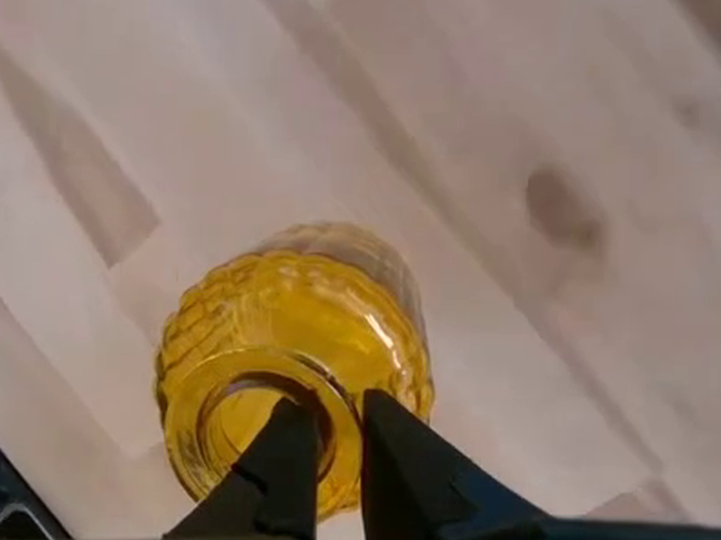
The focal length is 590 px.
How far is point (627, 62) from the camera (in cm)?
19.2
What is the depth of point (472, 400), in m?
0.22
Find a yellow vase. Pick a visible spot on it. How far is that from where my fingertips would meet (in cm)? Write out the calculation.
Where the fingertips would meet: at (334, 419), depth: about 10.9 cm
Yellow vase: at (295, 326), depth: about 11.4 cm
Forward = object depth - fingertip depth = 11.4 - 10.9 = 0.5 cm
Right of the fingertips: about -0.7 cm
Down from the fingertips: about -1.7 cm
Total distance = sqrt(forward^2 + right^2 + down^2) = sqrt(0.5^2 + (-0.7)^2 + (-1.7)^2) = 1.9 cm
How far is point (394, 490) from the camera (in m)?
0.07
